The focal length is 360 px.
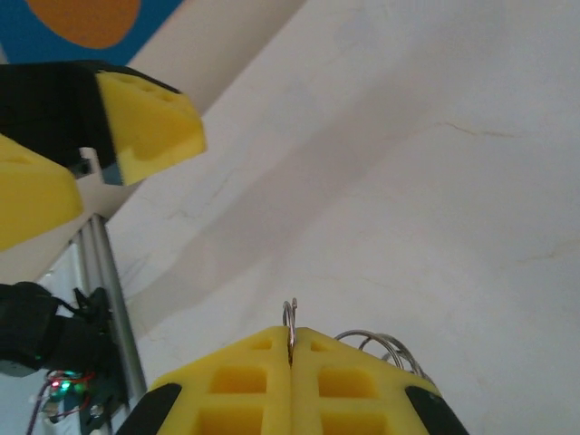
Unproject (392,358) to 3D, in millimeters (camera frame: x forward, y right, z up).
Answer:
(262, 77, -104)

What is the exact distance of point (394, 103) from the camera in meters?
0.388

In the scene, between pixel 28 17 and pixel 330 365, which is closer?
pixel 330 365

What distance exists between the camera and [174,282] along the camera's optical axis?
451 mm

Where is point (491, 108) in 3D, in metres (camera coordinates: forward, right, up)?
(0.318, 0.183, 0.098)

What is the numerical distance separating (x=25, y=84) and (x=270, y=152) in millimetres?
327

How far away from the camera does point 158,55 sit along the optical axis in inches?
24.08

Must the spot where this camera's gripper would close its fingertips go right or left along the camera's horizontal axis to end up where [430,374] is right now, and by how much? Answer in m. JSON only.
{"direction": "right", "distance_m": 0.097}

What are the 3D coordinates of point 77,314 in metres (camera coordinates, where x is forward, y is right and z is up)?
(0.459, -0.274, -0.127)

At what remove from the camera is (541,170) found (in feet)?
0.882

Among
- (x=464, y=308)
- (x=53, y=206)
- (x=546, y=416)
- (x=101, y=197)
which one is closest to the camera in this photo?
(x=53, y=206)

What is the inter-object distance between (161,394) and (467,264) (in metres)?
0.259

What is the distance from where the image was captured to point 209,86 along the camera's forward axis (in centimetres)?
68.2

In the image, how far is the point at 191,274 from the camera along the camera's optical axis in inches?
17.31

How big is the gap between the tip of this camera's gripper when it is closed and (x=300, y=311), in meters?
0.240

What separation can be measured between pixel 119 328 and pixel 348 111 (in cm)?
40.0

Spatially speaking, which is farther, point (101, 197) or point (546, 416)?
point (101, 197)

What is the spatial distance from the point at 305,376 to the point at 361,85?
42.2 centimetres

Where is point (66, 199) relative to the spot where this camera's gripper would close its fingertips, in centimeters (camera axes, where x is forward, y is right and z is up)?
(0.6, -6.4, 3.9)

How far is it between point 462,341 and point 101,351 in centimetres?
41.1

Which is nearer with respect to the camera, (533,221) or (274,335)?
(274,335)

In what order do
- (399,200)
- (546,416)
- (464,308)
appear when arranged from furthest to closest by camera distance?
(399,200), (464,308), (546,416)

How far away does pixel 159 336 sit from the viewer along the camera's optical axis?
16.47 inches

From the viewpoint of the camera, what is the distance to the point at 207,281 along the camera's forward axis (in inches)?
16.47

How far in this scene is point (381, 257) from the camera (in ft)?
1.011

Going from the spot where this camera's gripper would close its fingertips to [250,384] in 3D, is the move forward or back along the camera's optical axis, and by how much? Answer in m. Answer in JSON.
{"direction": "back", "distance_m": 0.021}

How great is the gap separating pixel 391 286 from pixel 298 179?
0.572 ft
